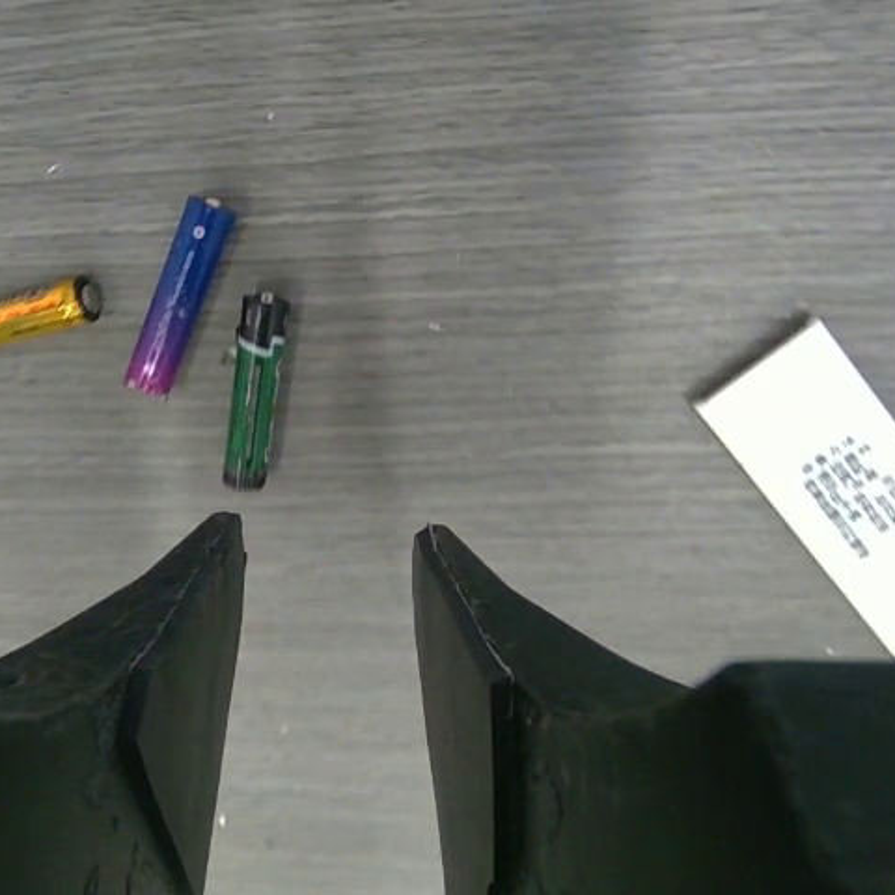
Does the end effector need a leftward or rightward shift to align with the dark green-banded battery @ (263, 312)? Left
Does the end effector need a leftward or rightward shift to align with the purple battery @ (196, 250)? Left
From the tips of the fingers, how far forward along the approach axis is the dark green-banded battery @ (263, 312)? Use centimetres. ~4.6 cm
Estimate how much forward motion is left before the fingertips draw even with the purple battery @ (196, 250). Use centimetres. ~5.3 cm
